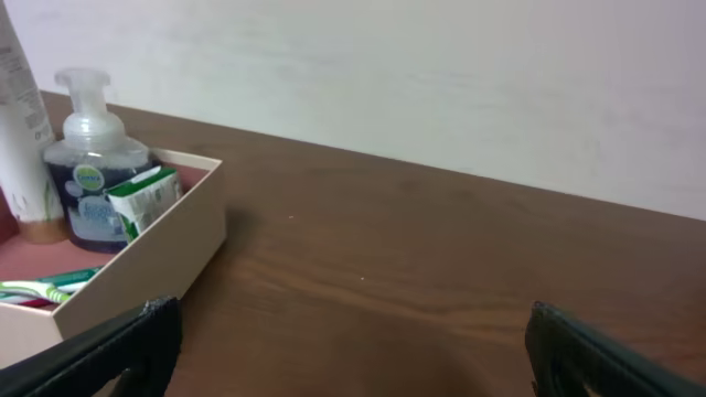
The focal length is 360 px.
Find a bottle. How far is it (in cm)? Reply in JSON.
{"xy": [99, 158], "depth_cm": 28.3}
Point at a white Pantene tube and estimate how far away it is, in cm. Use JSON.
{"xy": [25, 130], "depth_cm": 28.4}
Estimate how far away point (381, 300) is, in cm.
33.2
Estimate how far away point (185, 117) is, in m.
0.654
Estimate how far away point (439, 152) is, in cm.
59.0
